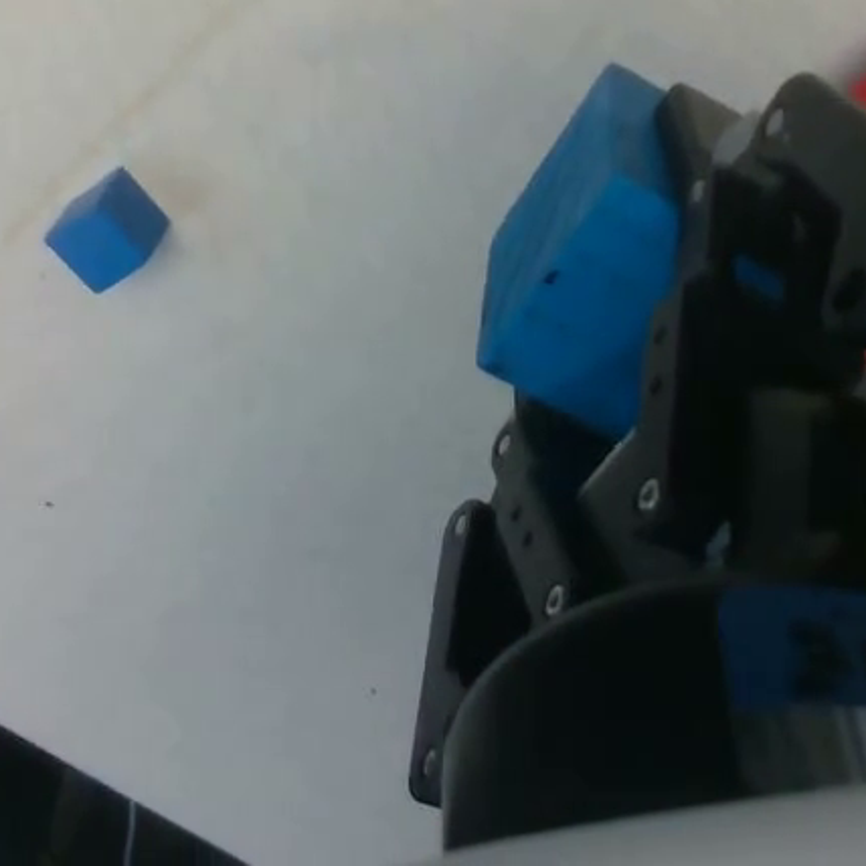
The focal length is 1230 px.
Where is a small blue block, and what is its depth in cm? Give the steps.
Location: (110, 227)
Opposite edges: (69, 267), (147, 197)
Size in pixels = sqrt((147 - 69)^2 + (267 - 197)^2) = 105 px
True size: about 3.9 cm
Depth = focal length * true size / size in pixels = 1230 * 3.9 / 105 = 45.7 cm
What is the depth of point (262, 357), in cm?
50.9
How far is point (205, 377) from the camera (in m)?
0.518
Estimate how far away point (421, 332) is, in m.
0.493
